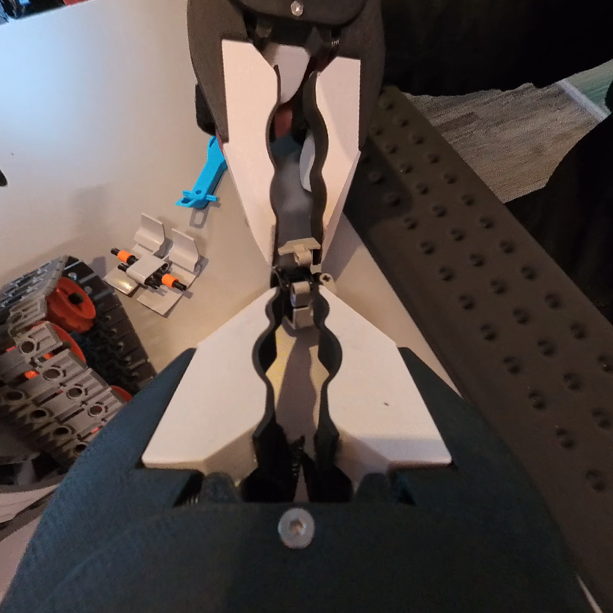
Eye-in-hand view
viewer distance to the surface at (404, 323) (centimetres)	20.2
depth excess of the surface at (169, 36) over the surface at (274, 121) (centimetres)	13.8
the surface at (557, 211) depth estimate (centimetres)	24.7
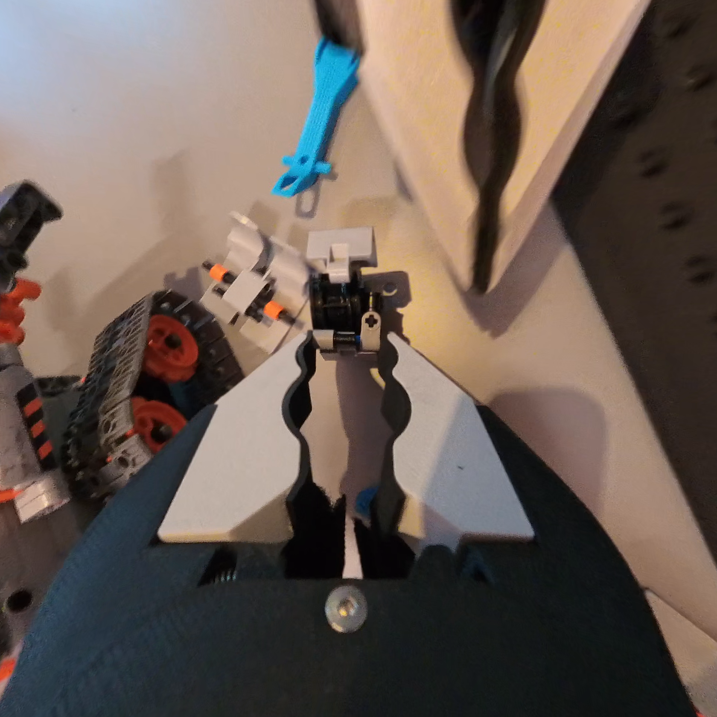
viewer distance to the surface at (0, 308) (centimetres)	12.0
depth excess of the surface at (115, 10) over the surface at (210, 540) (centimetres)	16.2
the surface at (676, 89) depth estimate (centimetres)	13.0
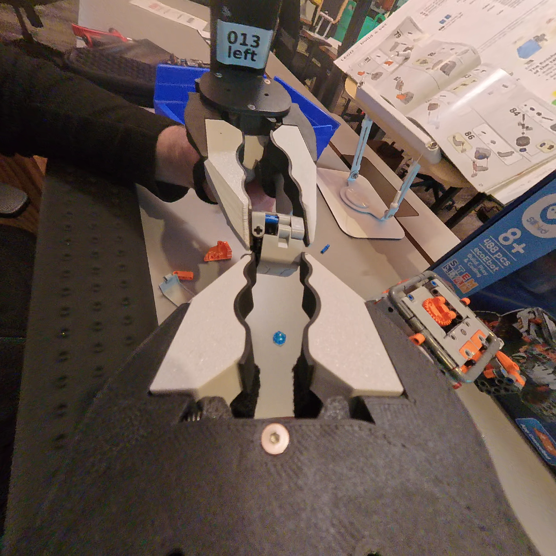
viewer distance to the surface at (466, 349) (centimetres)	20.6
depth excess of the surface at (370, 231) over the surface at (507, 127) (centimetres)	17.0
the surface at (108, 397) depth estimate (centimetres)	6.0
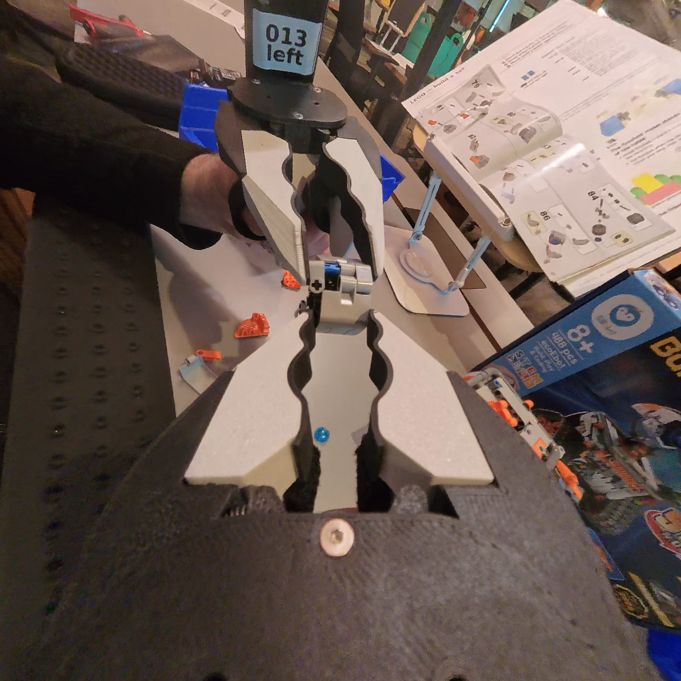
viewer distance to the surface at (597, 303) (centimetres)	30.0
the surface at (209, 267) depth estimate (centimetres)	35.8
